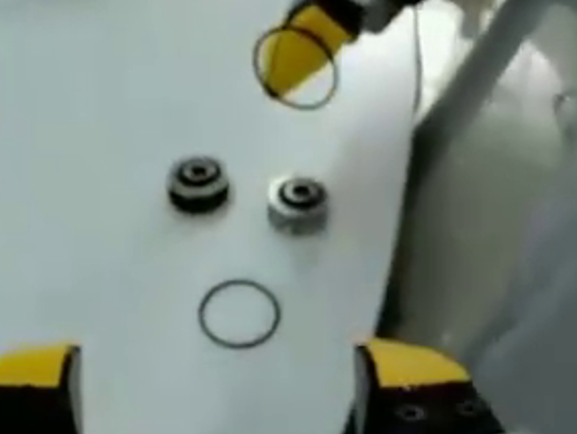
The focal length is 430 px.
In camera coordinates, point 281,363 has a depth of 8.5 inches.
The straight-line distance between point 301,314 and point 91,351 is 4.5 inches.
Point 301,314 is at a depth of 9.3 inches.
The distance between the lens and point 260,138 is 13.8 inches.
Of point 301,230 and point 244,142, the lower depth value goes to point 301,230.
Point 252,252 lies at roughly 10.5 inches from the camera.
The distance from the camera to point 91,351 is 8.1 inches.
